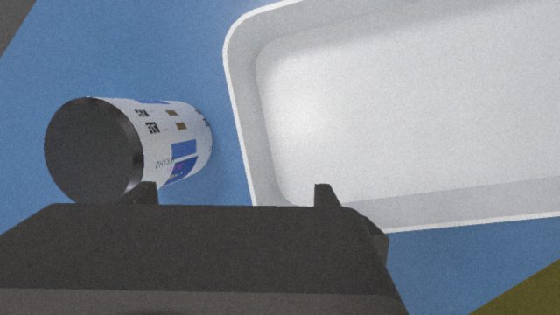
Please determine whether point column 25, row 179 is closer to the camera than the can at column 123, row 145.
no
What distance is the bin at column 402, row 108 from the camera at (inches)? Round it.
10 in
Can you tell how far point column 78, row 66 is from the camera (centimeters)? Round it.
30 cm
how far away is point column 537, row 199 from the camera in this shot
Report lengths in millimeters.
194 mm
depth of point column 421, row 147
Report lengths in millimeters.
247 mm
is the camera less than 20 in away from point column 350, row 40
yes
